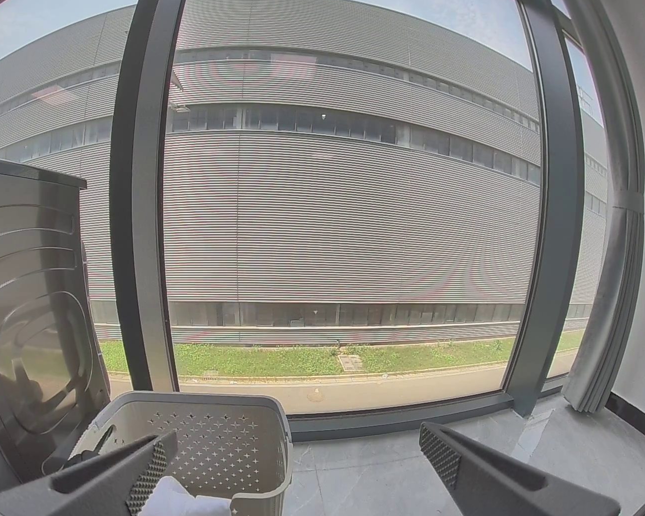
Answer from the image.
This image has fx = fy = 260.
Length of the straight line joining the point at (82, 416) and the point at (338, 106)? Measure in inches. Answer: ~41.6 inches
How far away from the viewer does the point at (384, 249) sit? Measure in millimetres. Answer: It's about 761 millimetres away.
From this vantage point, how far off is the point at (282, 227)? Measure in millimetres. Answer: 705 millimetres from the camera.
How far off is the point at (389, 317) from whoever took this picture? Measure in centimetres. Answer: 81.7 centimetres.
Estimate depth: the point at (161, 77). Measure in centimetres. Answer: I'd say 56.1 centimetres.
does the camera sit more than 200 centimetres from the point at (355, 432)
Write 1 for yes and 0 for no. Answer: 0
